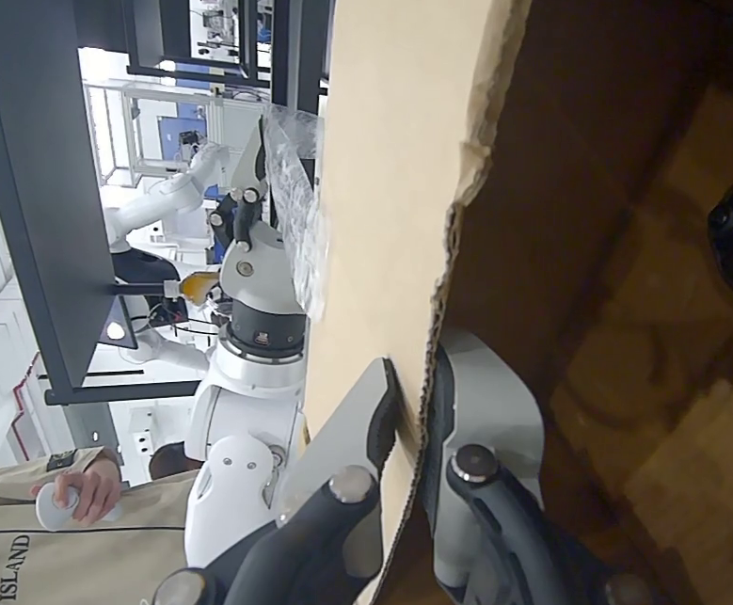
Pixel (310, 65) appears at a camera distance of 0.540m.
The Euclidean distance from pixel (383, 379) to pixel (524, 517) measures 0.047m.
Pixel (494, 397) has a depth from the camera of 0.090m.
